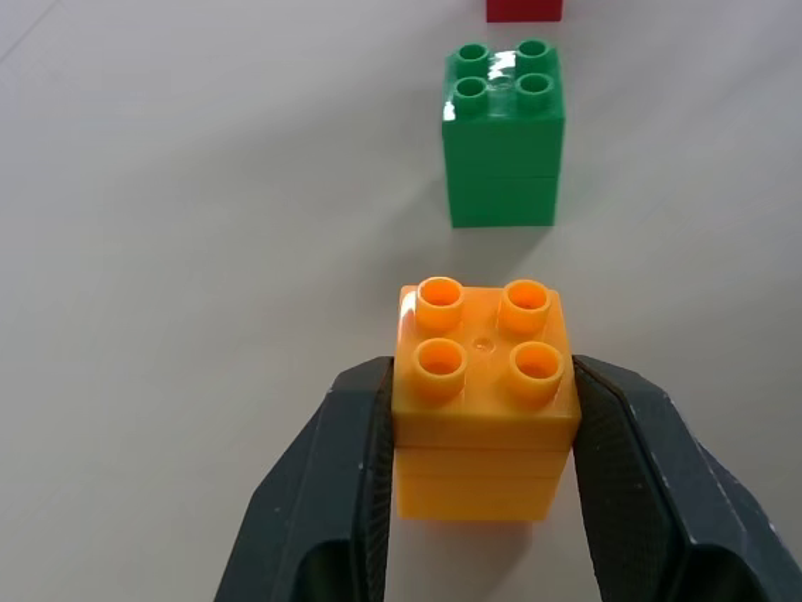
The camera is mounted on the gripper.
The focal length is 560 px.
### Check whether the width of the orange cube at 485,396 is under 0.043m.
Yes.

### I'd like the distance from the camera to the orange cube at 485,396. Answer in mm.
90mm.

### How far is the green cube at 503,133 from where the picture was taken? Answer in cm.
14.2cm.

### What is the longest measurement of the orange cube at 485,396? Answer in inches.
1.9in.

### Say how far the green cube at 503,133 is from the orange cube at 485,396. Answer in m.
0.081m.

